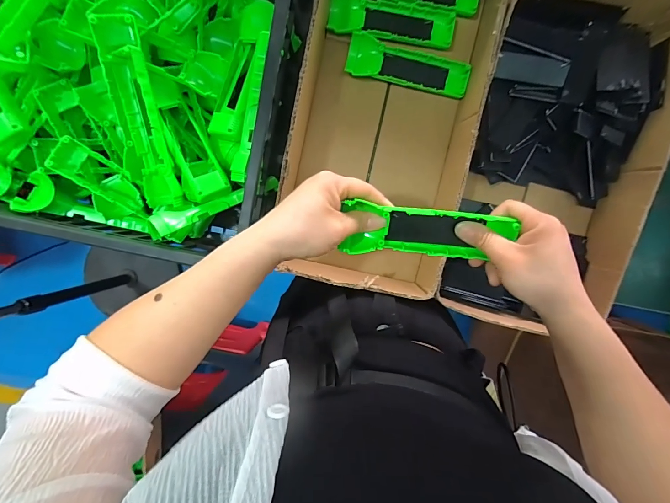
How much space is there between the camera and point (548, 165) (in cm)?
45.9

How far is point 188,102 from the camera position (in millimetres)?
420

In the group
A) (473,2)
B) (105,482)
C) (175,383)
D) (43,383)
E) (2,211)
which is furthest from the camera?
(473,2)

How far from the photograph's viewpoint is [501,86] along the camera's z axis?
1.458 ft

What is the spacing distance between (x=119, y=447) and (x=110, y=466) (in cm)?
1.3

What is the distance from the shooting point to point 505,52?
43.5 centimetres

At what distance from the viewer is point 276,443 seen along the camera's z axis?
169mm

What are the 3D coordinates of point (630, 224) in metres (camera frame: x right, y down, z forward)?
(0.374, -0.034, 0.424)

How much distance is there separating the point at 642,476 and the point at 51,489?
1.253 ft

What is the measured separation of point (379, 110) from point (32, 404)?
0.467 metres

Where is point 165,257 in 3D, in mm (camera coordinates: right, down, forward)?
(-191, 6, 379)

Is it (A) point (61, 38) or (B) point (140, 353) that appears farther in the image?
(A) point (61, 38)

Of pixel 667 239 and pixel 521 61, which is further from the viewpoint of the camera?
pixel 667 239

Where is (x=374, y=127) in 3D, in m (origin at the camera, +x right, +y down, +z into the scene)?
(0.056, -0.173, 0.470)

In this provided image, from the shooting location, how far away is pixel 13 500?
0.166 m

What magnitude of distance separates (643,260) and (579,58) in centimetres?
31.3

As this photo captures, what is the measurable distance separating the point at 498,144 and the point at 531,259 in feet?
0.739

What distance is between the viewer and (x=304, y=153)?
47.2cm

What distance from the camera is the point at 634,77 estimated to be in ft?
1.339

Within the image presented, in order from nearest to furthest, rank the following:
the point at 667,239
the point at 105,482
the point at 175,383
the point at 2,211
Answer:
1. the point at 105,482
2. the point at 175,383
3. the point at 2,211
4. the point at 667,239

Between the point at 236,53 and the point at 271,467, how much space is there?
42.4 cm

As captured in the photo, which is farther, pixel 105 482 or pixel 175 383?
pixel 175 383

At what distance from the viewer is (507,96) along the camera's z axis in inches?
17.26
